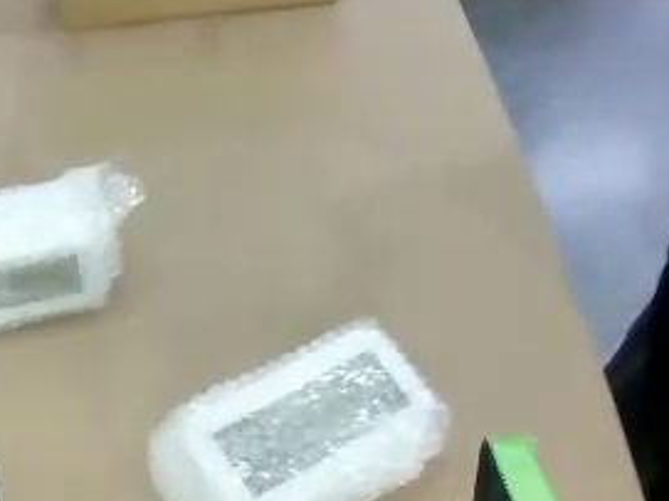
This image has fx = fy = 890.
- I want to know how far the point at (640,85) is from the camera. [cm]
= 210.2
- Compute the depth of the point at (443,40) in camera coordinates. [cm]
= 75.0
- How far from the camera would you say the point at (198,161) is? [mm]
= 645
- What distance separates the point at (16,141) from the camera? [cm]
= 64.0
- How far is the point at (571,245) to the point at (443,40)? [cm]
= 113.0
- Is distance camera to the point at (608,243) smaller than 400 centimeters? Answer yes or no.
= Yes.
